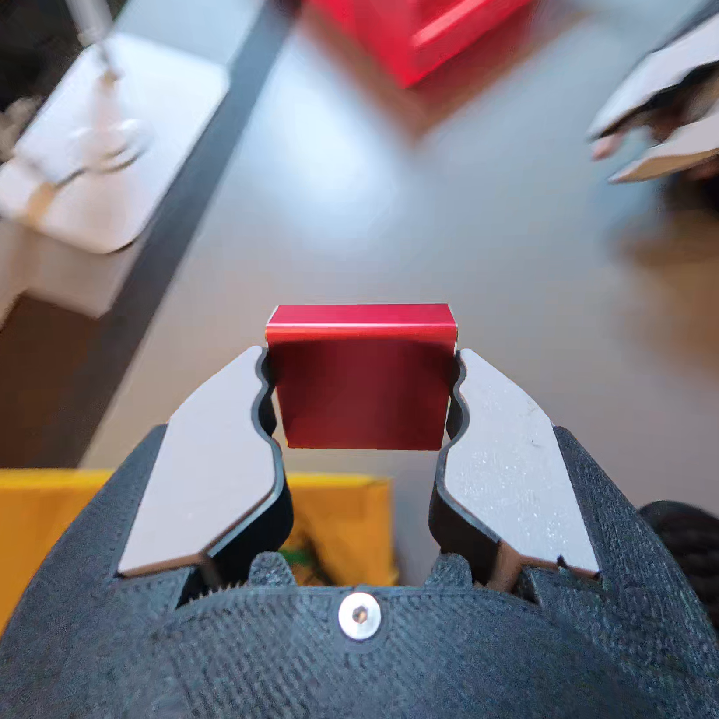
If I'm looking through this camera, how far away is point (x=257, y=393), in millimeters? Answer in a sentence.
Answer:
Along the camera's viewing axis, point (x=257, y=393) is 100 mm out.
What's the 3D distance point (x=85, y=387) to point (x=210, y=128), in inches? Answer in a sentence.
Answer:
A straight line from point (x=85, y=387) to point (x=210, y=128) would be 11.2 in long.
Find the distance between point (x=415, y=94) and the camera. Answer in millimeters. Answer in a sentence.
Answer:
From the lens, point (x=415, y=94) is about 374 mm away.
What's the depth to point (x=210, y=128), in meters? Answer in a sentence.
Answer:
The estimated depth of point (x=210, y=128) from the camera is 0.376 m.
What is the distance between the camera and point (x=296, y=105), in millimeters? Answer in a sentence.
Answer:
The camera sees point (x=296, y=105) at a depth of 378 mm.
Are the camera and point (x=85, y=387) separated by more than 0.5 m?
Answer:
No.
